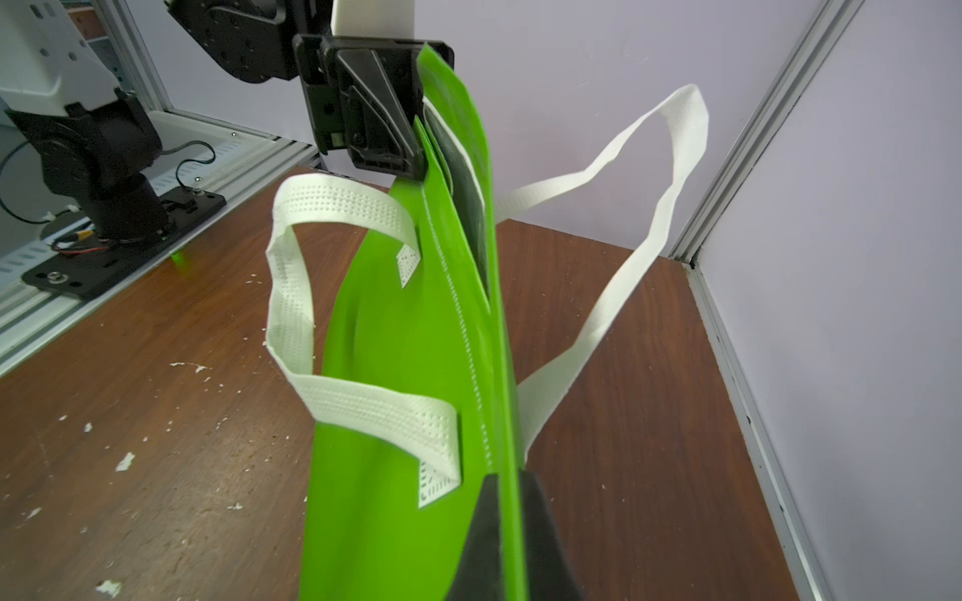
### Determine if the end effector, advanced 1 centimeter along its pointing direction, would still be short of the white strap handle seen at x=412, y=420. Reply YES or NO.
YES

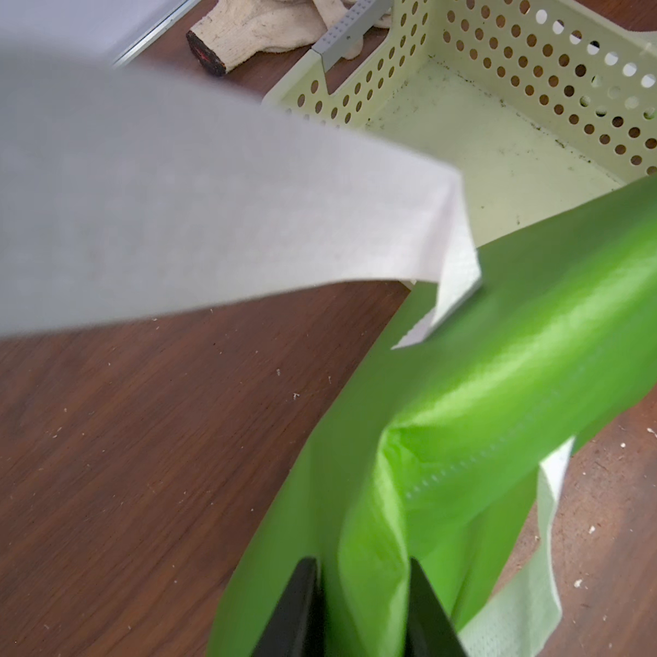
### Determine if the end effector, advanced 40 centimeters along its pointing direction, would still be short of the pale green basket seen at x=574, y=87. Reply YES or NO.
NO

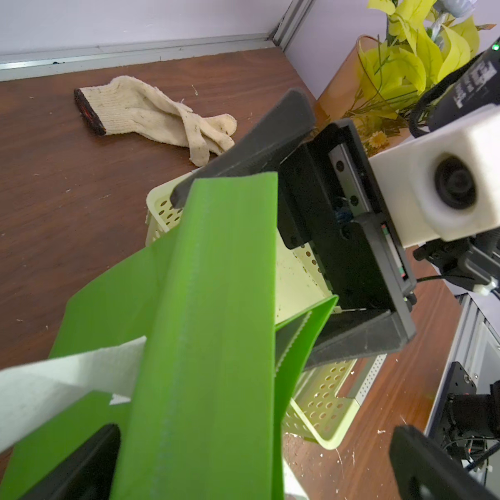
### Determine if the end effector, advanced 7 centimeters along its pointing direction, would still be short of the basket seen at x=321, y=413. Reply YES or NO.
YES

